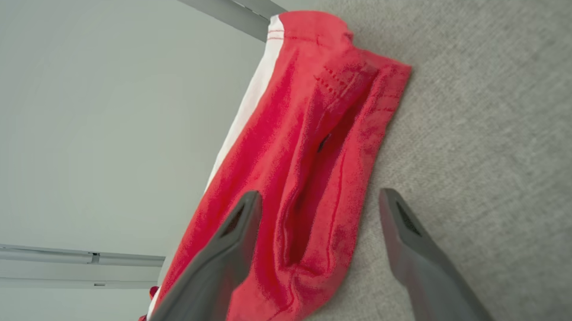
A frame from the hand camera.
the spot at pixel column 450, row 246 camera distance (cm): 9.0
camera range to the spot at pixel column 102, row 197 (cm): 89.0
spatial distance the spot at pixel column 283, row 97 to the spot at pixel column 102, row 197 (cm): 88.3
the spot at pixel column 566, row 56 depth estimate (cm): 7.6
direct distance the spot at pixel column 450, row 246–the spot at pixel column 169, row 129 (cm): 73.2
camera-to-spot at pixel column 283, row 97 distance (cm): 20.9
sensor-to-spot at pixel column 430, row 256 distance (cm): 7.4
the spot at pixel column 169, row 129 z distance from camera (cm): 73.2
